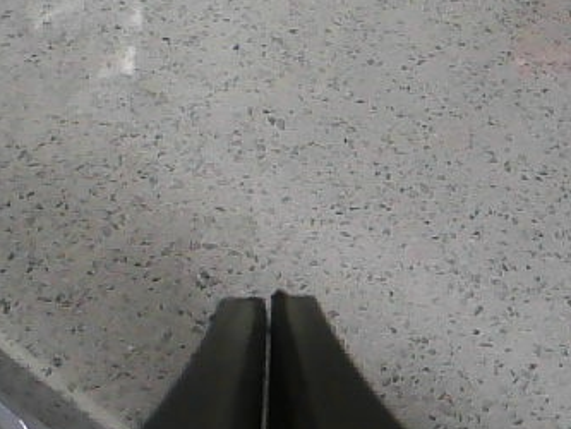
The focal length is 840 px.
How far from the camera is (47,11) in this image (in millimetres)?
316

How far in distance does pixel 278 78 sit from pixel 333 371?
0.232m

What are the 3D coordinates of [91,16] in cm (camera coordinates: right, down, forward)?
(-7.4, -7.6, 31.8)

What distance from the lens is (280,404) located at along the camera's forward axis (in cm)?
9.1

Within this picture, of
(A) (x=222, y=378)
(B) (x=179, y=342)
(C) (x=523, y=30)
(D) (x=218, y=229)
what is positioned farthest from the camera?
(C) (x=523, y=30)

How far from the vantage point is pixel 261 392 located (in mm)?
92

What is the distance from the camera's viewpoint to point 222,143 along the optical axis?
290mm

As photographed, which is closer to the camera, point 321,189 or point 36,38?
point 321,189

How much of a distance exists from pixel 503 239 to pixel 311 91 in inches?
3.42

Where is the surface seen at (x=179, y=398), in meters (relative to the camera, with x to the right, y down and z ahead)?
(-0.011, 0.019, 0.087)

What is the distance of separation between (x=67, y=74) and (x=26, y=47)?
0.067ft

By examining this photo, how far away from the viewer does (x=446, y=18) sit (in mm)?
345

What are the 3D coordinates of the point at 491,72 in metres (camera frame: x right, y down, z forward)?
(0.080, -0.055, 0.329)

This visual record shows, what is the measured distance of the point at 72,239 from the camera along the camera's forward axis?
0.260 meters

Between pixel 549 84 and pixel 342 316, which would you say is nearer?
pixel 342 316

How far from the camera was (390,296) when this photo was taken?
10.35 inches

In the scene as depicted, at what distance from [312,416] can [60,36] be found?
25.7cm

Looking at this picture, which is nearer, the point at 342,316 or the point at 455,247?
the point at 342,316

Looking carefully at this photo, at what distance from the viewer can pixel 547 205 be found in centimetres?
29.3

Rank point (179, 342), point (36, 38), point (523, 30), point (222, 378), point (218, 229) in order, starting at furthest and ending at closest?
point (523, 30) > point (36, 38) > point (218, 229) > point (179, 342) > point (222, 378)

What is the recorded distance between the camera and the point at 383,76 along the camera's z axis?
12.62 inches

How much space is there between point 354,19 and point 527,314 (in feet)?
0.454

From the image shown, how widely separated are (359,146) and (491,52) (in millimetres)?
80
